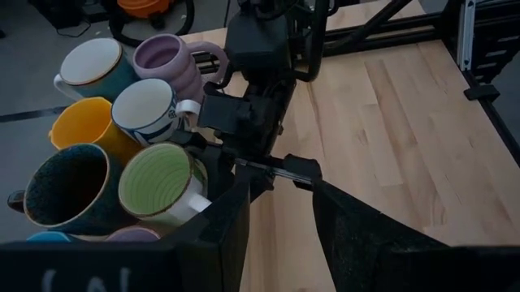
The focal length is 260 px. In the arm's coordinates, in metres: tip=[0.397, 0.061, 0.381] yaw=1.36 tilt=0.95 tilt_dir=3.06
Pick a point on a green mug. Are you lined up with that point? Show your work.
Green mug: at (163, 181)
Spot straight below the gripper: (312, 289)
Error right in the image ≈ -0.144 m
Error up in the image ≈ 0.083 m
Image right, in the arm's axes = (cos(yaw), sin(yaw)) = (cos(1.36), sin(1.36)) = (0.209, 0.978)
Image up, in the arm's axes = (-sin(yaw), cos(yaw)) = (-0.978, 0.209)
Move = error right × image right + error up × image up = -0.144 × (0.209, 0.978) + 0.083 × (-0.978, 0.209) = (-0.111, -0.123) m
Target = tip + move = (0.397, 0.061) + (-0.111, -0.123) = (0.286, -0.062) m
Length of the move = √((-0.111)² + (-0.123)²) = 0.166 m
Lined up (within 0.02 m)? 0.166 ≥ 0.02, so no
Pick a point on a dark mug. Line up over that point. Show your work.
Dark mug: at (71, 203)
Spot straight below the gripper: (312, 289)
Error right in the image ≈ -0.283 m
Error up in the image ≈ 0.079 m
Image right, in the arm's axes = (cos(yaw), sin(yaw)) = (cos(1.36), sin(1.36)) = (0.209, 0.978)
Image up, in the arm's axes = (-sin(yaw), cos(yaw)) = (-0.978, 0.209)
Move = error right × image right + error up × image up = -0.283 × (0.209, 0.978) + 0.079 × (-0.978, 0.209) = (-0.136, -0.260) m
Target = tip + move = (0.397, 0.061) + (-0.136, -0.260) = (0.261, -0.199) m
Length of the move = √((-0.136)² + (-0.260)²) = 0.293 m
Lined up to begin with (within 0.02 m)? 0.293 ≥ 0.02, so no
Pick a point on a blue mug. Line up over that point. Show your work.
Blue mug: at (96, 74)
Spot straight below the gripper: (312, 289)
Error right in the image ≈ -0.257 m
Error up in the image ≈ 0.236 m
Image right, in the arm's axes = (cos(yaw), sin(yaw)) = (cos(1.36), sin(1.36)) = (0.209, 0.978)
Image up, in the arm's axes = (-sin(yaw), cos(yaw)) = (-0.978, 0.209)
Move = error right × image right + error up × image up = -0.257 × (0.209, 0.978) + 0.236 × (-0.978, 0.209) = (-0.285, -0.202) m
Target = tip + move = (0.397, 0.061) + (-0.285, -0.202) = (0.112, -0.141) m
Length of the move = √((-0.285)² + (-0.202)²) = 0.349 m
Lined up to begin with (within 0.02 m)? 0.349 ≥ 0.02, so no
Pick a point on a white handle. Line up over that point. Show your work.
White handle: at (62, 86)
Spot straight below the gripper: (312, 289)
Error right in the image ≈ -0.338 m
Error up in the image ≈ 0.251 m
Image right, in the arm's axes = (cos(yaw), sin(yaw)) = (cos(1.36), sin(1.36)) = (0.209, 0.978)
Image up, in the arm's axes = (-sin(yaw), cos(yaw)) = (-0.978, 0.209)
Move = error right × image right + error up × image up = -0.338 × (0.209, 0.978) + 0.251 × (-0.978, 0.209) = (-0.316, -0.278) m
Target = tip + move = (0.397, 0.061) + (-0.316, -0.278) = (0.081, -0.217) m
Length of the move = √((-0.316)² + (-0.278)²) = 0.421 m
Lined up to begin with (within 0.02 m)? 0.421 ≥ 0.02, so no
